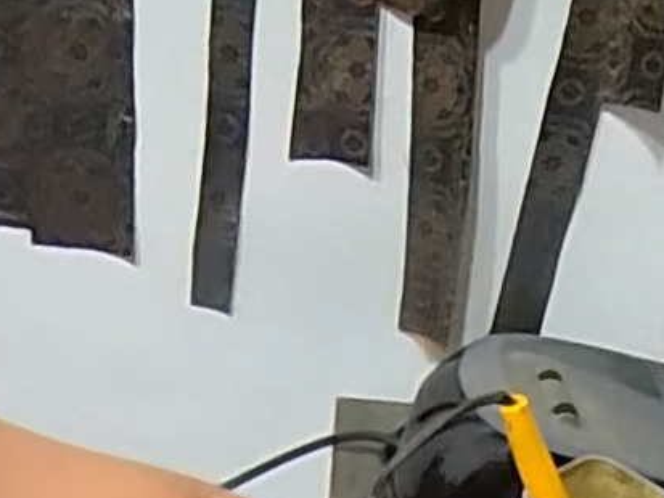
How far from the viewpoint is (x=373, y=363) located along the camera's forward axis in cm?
71.4

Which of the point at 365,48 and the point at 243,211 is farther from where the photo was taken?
the point at 243,211

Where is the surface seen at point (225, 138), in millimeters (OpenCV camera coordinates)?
(-61, -64, 656)

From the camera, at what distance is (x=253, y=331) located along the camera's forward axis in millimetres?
713

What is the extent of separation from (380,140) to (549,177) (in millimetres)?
104

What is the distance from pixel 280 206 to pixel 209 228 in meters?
0.048

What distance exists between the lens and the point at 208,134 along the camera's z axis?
2.158ft

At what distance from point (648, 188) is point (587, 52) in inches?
3.71

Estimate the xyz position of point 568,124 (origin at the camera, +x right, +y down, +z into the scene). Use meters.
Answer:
(0.136, -0.072, 0.628)

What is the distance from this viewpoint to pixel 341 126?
0.637 metres

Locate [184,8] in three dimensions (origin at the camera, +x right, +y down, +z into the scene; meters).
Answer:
(-0.080, -0.131, 0.617)

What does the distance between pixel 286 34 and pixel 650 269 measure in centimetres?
26.0

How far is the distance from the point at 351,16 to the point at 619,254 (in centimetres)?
21.8

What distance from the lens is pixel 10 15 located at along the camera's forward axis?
63.0cm

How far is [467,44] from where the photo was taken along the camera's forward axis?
590 millimetres

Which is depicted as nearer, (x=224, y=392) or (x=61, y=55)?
(x=61, y=55)

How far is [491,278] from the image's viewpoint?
77.9 cm

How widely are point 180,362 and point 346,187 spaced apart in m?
0.160

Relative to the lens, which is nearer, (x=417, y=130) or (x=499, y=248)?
(x=417, y=130)

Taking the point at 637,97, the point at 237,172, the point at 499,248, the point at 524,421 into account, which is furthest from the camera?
the point at 499,248

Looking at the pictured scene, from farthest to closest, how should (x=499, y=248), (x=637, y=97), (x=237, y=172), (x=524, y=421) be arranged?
(x=499, y=248)
(x=237, y=172)
(x=637, y=97)
(x=524, y=421)

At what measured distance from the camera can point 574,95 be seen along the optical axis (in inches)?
24.25

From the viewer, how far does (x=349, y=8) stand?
1.976ft
